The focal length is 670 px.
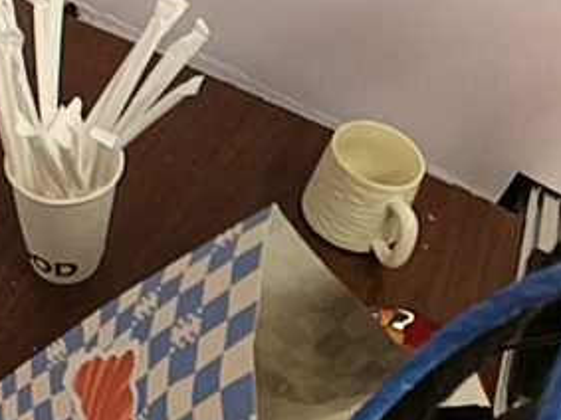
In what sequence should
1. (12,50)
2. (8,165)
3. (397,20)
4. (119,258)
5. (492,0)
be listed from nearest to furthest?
(12,50), (8,165), (119,258), (492,0), (397,20)

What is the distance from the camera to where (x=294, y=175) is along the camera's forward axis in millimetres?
684

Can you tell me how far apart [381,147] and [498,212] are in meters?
0.183

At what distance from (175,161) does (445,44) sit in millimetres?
315

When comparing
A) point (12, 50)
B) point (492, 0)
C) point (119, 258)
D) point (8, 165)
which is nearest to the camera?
point (12, 50)

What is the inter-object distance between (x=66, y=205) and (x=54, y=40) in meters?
0.118

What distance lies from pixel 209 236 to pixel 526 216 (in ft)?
1.207

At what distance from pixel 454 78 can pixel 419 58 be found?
0.151ft

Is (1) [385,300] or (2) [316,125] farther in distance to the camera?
(2) [316,125]

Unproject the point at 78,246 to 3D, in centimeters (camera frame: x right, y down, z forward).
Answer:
(-15.4, 2.6, 49.5)

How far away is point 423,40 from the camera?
710mm

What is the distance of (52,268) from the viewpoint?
510mm

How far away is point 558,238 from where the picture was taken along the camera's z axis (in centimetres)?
71.1

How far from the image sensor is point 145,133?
26.51 inches

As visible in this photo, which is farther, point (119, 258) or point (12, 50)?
point (119, 258)

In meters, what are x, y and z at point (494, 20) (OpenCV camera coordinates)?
(0.221, -0.204, 0.662)

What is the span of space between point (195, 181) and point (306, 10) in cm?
24.6

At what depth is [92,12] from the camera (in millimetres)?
855

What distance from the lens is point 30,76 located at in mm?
695

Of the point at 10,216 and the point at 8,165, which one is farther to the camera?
the point at 10,216

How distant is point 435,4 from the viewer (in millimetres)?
680

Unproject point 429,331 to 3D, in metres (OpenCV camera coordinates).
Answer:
(0.128, 0.106, 0.560)

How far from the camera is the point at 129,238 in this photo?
0.578 metres
